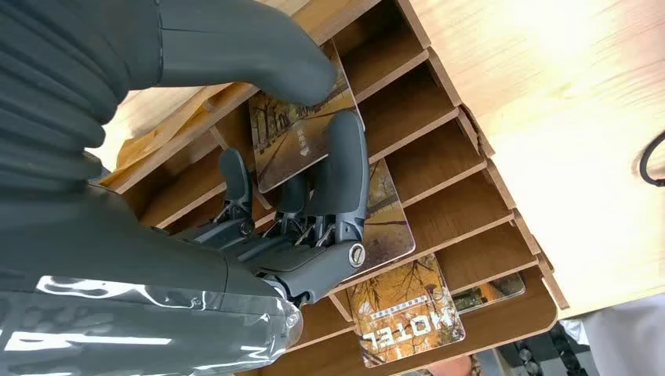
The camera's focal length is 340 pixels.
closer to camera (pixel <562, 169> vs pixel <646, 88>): pixel <646, 88>
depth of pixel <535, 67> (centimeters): 23.4
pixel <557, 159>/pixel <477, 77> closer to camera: pixel <477, 77>
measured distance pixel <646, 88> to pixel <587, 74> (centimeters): 5.0
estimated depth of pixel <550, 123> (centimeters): 26.3
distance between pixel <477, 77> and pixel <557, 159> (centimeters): 11.6
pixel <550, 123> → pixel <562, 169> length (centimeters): 5.6
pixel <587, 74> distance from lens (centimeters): 23.8
